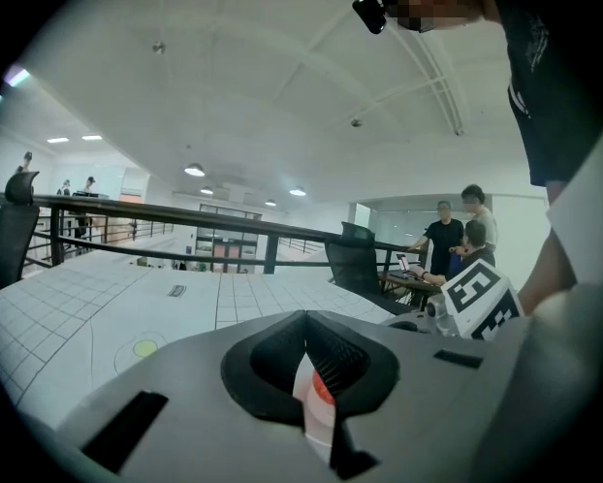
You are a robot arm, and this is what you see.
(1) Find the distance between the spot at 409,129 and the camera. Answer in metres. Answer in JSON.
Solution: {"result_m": 2.26}
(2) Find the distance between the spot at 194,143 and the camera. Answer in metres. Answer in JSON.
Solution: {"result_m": 3.40}
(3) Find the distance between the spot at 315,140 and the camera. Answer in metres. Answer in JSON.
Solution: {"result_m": 3.45}
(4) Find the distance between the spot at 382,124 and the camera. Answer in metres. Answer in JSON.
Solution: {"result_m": 2.41}
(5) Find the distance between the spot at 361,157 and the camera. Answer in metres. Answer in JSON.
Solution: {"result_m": 3.63}
